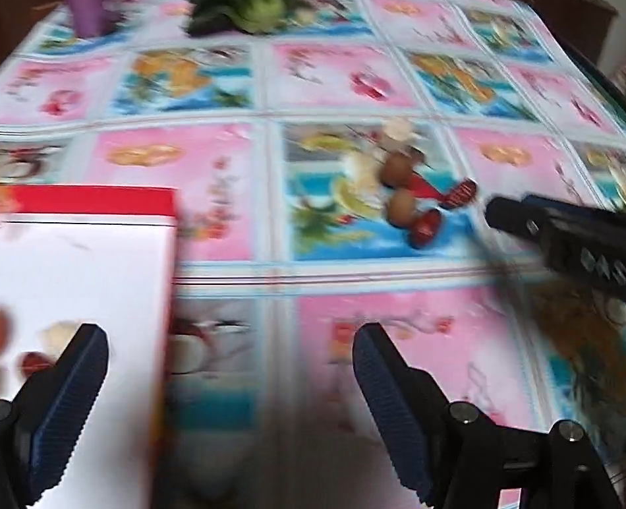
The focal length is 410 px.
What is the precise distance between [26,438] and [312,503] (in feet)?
0.410

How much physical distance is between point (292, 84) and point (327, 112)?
5.0 centimetres

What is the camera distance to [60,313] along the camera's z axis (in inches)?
6.90

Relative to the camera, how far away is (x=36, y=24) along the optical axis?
0.925 m

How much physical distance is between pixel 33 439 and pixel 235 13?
41.9cm

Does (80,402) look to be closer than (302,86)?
Yes

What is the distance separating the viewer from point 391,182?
0.828 ft

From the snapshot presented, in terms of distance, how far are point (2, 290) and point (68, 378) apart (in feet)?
0.496

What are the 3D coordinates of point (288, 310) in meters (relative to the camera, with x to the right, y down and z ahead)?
(-0.012, 0.028, 0.202)

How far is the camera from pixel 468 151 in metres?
0.294

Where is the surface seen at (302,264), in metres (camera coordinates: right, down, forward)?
(-0.006, 0.005, 0.219)

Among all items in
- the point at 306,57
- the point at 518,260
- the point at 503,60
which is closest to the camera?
the point at 518,260

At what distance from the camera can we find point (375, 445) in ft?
0.543

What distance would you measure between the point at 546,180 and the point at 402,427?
11.18 inches

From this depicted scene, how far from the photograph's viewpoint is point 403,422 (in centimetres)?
8.3

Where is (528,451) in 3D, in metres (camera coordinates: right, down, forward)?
(0.049, 0.043, 0.072)

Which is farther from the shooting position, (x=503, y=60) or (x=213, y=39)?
(x=503, y=60)

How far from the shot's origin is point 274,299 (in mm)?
205

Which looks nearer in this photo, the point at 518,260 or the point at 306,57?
the point at 518,260

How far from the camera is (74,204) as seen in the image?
201 mm

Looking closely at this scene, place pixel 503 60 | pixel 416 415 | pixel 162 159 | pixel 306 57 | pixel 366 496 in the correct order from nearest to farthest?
1. pixel 416 415
2. pixel 366 496
3. pixel 162 159
4. pixel 306 57
5. pixel 503 60

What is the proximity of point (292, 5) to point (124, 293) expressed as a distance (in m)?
0.422

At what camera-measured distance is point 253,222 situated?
233mm
